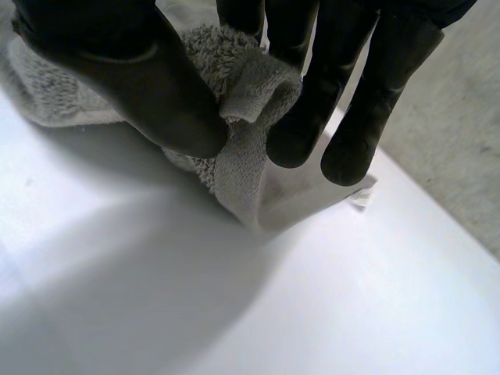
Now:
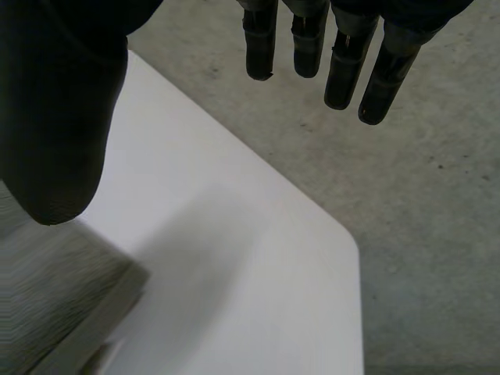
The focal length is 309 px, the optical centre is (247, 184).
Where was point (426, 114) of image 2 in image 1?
out of view
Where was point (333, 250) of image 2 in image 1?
out of view
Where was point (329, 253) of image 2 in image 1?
out of view
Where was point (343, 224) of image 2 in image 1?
out of view
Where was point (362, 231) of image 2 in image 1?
out of view
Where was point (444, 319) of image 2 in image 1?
out of view
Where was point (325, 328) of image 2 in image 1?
out of view
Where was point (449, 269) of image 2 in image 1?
out of view
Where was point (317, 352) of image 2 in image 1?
out of view
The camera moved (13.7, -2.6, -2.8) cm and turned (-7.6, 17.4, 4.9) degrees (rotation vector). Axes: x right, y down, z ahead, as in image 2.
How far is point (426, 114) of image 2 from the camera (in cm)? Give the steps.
Same point in image 1: out of view, so can't triangulate
Estimated depth ≈ 51.8 cm
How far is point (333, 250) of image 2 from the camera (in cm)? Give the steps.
Same point in image 1: out of view, so can't triangulate
Estimated depth ≈ 54.8 cm
